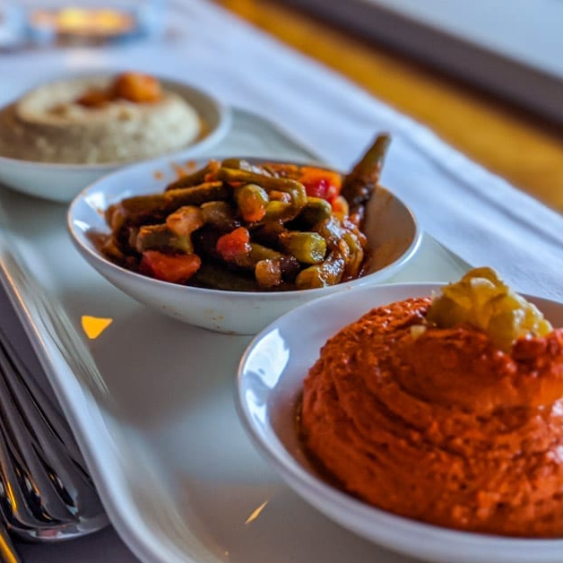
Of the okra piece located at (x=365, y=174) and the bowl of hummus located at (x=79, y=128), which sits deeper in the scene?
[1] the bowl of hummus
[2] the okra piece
1
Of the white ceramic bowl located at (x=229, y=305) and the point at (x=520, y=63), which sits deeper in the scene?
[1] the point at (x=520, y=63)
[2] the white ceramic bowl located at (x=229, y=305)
1
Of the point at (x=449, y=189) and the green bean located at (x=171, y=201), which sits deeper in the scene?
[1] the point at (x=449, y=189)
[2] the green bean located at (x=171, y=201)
1
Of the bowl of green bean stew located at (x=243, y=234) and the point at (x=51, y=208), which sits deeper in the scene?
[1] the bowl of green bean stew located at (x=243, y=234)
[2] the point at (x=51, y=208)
2
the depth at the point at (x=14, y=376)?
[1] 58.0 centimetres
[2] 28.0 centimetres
2
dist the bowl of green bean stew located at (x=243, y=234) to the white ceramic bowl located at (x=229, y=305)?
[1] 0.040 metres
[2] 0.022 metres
2
